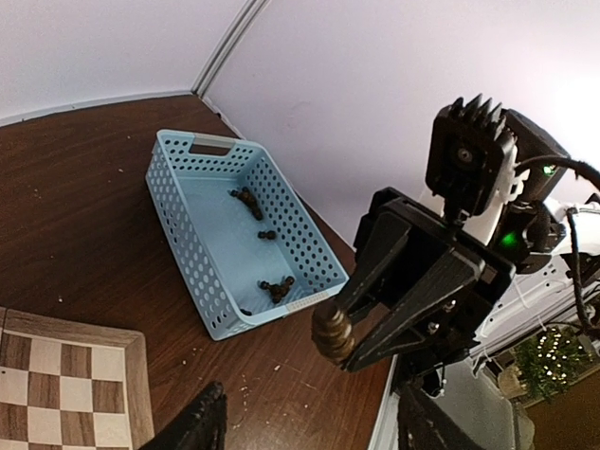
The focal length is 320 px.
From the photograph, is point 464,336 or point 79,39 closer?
point 464,336

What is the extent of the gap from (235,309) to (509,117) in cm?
28.9

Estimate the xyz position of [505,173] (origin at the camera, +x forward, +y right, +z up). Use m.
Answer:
(0.120, 0.091, 0.023)

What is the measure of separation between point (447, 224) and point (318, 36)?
0.598 m

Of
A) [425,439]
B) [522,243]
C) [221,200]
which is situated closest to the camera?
[425,439]

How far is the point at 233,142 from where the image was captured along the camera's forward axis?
0.503 metres

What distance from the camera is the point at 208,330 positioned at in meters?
0.357

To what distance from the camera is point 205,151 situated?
0.482 meters

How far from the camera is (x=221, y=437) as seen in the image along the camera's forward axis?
84 mm

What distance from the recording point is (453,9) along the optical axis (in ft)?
1.574

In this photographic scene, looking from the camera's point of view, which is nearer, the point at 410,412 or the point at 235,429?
the point at 410,412

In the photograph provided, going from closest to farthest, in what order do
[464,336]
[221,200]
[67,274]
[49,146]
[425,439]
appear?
[425,439] < [464,336] < [67,274] < [49,146] < [221,200]

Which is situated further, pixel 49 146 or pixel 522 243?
pixel 49 146

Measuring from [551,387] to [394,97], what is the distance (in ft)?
2.869

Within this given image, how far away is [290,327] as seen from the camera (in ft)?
1.457

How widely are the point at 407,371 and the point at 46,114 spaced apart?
2.514ft

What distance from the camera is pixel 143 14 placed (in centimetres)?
42.7

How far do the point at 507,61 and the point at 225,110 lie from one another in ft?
2.156

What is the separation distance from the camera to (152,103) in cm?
57.3

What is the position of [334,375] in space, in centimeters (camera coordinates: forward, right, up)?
(43.1, 4.9, -22.1)

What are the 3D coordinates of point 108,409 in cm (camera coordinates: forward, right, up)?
(21.1, -16.8, -15.9)

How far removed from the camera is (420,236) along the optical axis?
168 millimetres

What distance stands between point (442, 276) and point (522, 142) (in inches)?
4.60
